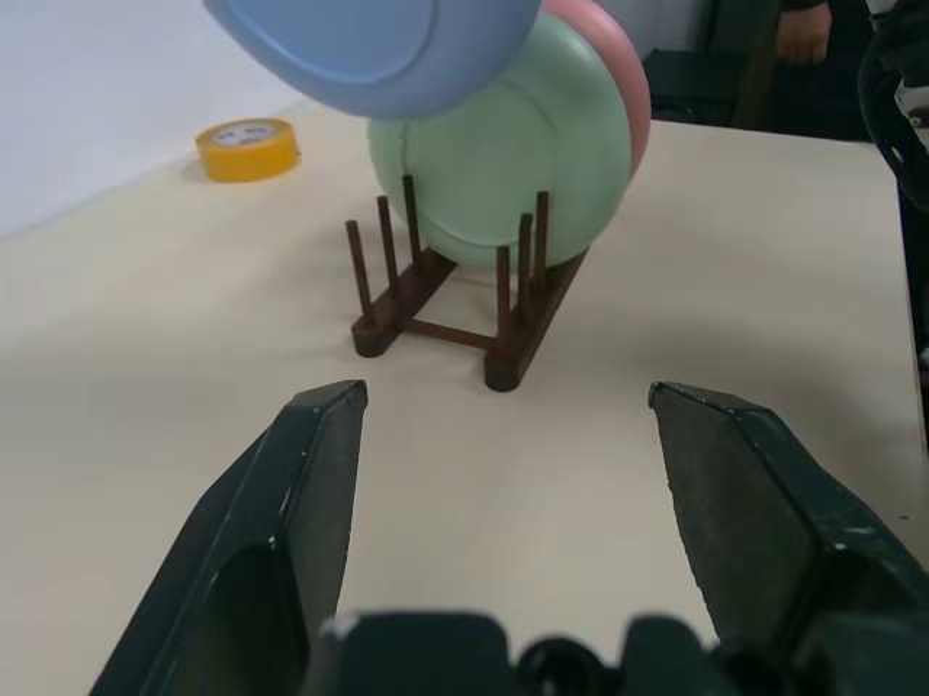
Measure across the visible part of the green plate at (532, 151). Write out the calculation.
Physical size ≈ 14.3 cm
Opposite edges: (420, 223), (619, 96)
Size in the image = √((619 - 420)² + (223 - 96)²) = 236 px
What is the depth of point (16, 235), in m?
0.513
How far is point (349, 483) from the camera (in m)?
0.087
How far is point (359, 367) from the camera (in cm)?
34.8
